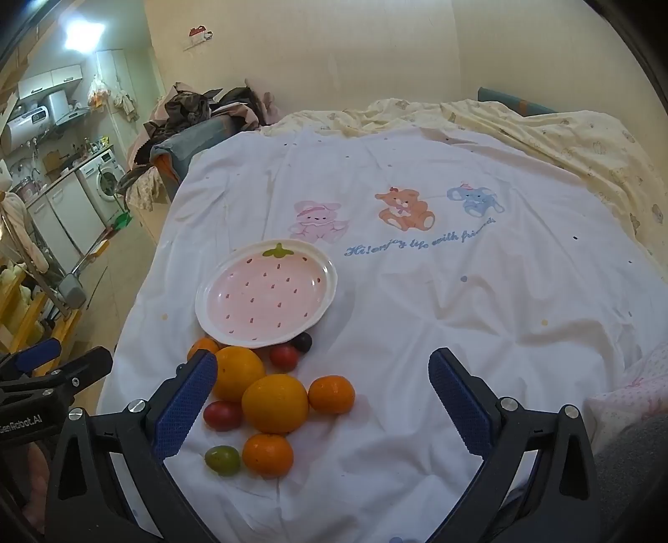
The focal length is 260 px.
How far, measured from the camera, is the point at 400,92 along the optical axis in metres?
1.33

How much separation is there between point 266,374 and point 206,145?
0.74 meters

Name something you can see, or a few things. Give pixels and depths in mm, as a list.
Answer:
- pink strawberry plate (267,294): 358 mm
- white bedspread (418,313): 288 mm
- red tomato (222,416): 209 mm

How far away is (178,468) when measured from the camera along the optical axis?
16.8 centimetres

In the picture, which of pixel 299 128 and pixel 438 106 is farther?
pixel 438 106

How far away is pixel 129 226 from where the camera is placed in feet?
6.21

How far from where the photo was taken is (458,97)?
1.28 m

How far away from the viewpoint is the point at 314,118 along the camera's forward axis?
93.3cm

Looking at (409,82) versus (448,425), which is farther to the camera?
(409,82)

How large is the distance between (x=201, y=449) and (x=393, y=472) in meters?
0.18

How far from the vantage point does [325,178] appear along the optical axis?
22.77 inches

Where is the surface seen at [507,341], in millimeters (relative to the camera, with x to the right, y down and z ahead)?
(207, 72, 231)

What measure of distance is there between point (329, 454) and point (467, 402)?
157 millimetres

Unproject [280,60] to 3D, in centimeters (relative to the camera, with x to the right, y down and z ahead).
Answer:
(-26.9, -135.3, 116.1)

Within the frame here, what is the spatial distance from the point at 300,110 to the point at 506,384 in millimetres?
1716

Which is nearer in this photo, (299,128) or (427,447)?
(427,447)

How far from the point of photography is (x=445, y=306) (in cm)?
29.1

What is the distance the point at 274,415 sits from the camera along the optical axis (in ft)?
0.61
